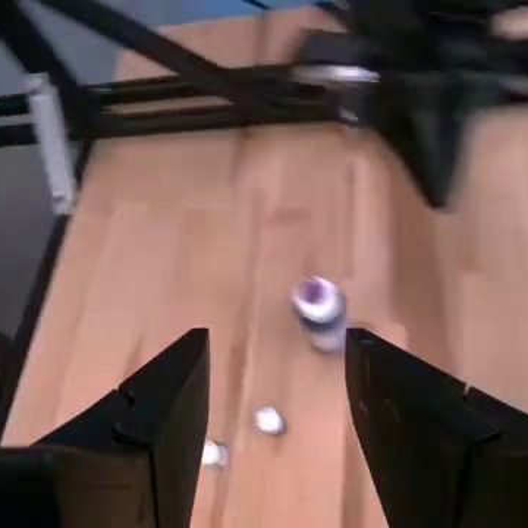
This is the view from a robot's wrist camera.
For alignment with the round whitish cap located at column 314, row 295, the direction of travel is right.
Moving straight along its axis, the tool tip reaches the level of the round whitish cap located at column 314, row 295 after 19 cm.
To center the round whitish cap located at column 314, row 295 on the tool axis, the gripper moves 4 cm to the right and 7 cm down.
